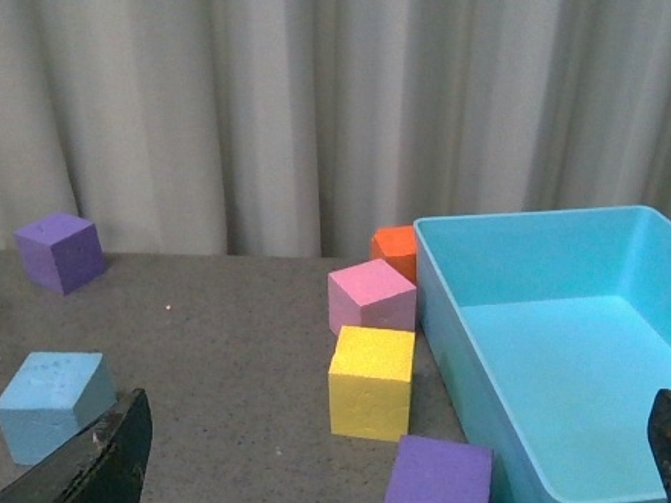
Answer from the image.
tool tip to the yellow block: 332 mm
